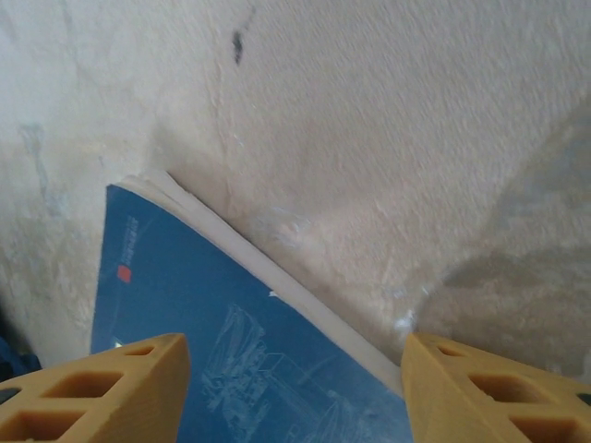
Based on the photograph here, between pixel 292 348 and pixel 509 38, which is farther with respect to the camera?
pixel 292 348

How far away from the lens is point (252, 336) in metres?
0.13

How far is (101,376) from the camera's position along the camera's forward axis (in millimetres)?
72

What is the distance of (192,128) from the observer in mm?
124

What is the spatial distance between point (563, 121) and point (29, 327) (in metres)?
0.36

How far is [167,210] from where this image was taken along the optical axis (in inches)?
5.45

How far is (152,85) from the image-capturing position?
0.429 feet

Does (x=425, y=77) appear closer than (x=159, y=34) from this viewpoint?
Yes

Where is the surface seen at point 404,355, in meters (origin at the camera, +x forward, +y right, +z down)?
(0.089, 0.026, 0.033)

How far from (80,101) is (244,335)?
0.13 meters

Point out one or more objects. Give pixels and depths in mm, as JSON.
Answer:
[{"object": "books", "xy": [232, 342], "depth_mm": 134}]

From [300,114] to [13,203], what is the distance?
245 millimetres

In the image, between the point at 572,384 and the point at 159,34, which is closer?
the point at 572,384

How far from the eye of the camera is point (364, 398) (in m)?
0.10

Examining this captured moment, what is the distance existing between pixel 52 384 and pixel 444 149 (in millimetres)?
92

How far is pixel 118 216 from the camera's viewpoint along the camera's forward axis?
0.16 meters

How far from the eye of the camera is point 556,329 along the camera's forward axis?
7.4 centimetres

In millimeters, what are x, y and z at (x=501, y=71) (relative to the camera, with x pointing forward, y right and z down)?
(69, 40, -29)
